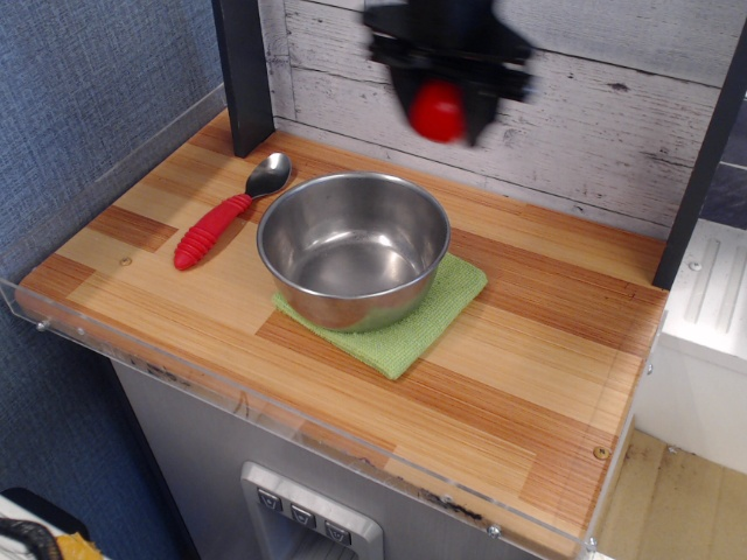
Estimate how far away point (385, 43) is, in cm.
39.5
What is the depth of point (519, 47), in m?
0.345
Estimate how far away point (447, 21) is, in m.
0.341
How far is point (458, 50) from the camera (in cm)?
35.3
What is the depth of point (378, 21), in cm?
37.8
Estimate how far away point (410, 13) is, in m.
0.350
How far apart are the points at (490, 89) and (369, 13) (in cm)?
7.9
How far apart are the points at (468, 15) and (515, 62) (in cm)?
3.6
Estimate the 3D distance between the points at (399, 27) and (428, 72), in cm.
3.0
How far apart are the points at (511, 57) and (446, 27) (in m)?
0.035
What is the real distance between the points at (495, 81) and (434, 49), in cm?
3.5
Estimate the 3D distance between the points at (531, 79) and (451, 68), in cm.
4.3
